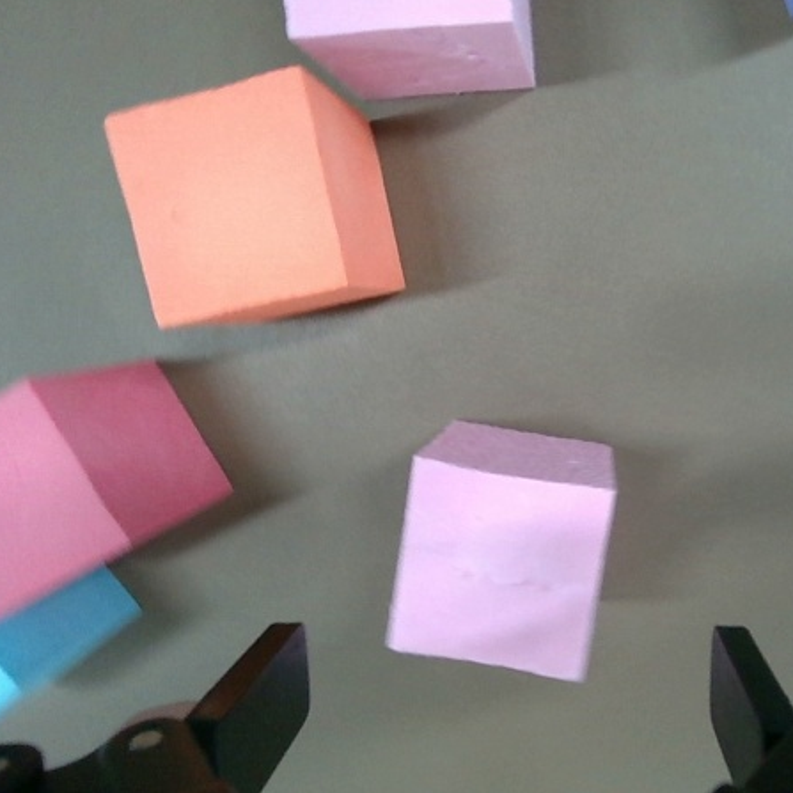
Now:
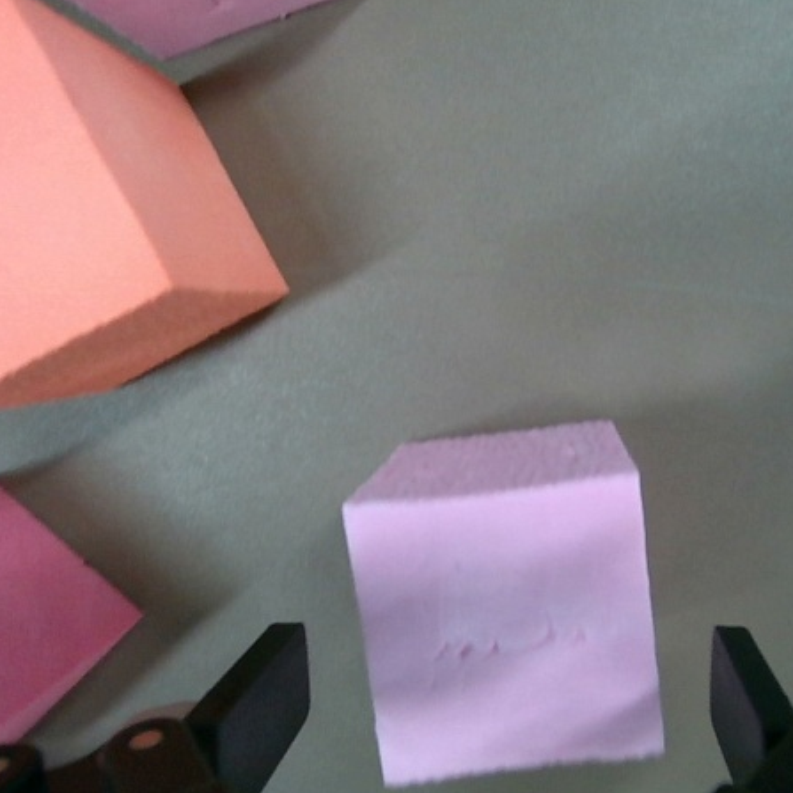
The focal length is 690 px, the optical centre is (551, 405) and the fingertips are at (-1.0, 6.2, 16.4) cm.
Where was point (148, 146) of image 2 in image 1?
[349, 179]
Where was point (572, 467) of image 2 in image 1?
[572, 473]
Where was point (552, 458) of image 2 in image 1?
[560, 463]
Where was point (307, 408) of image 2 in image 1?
[393, 375]
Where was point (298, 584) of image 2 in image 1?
[350, 499]
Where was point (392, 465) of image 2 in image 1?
[448, 435]
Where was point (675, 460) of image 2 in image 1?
[647, 489]
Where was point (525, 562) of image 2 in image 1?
[522, 528]
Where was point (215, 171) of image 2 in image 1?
[379, 192]
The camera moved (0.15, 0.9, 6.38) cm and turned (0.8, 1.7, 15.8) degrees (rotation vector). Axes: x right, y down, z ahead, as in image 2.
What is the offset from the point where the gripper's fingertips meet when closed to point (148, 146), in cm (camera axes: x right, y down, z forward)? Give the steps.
In image 1: (349, 179)
Lens distortion: small
Corrected for the turn = (349, 179) rotated by (-0.8, -1.7, -15.8) degrees = (274, 254)
Parallax in x = 274 - 148 = 126 px
Pixels from centre = 274 - 551 = -277 px
Depth = (focal length * move right - pixels from centre * move ahead) / parallax = (690 * 0.15 - (-277) * 6.38) / 126 = (103.5 - (-1767.26)) / 126 = 1870.76 / 126 = 14.8 cm
Right of the camera ~ -8.8 cm
Down from the camera ~ -5.6 cm
From the fingertips = (right, down, depth) - fingertips = (-8.8, -5.6, 14.8) - (-1.0, 6.2, 16.4) = (-7.8, -11.8, -1.6) cm
Would closing now pinch that exact spot? no
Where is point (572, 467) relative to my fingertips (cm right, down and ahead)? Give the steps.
In image 1: (572, 473)
Lens distortion: small, but the shift is too small to rely on once the turn is undone
Depth by eye ~ 14.9 cm
Right of the camera = (x - centre x) * depth / focal length = (572 - 551) * 14.9 / 690 = 0.5 cm
Down from the camera = (y - centre y) * depth / focal length = (467 - 405) * 14.9 / 690 = 1.3 cm
From the fingertips = (right, down, depth) - fingertips = (0.5, 1.3, 14.9) - (-1.0, 6.2, 16.4) = (1.5, -4.9, -1.5) cm
Would closing now pinch that exact spot? no
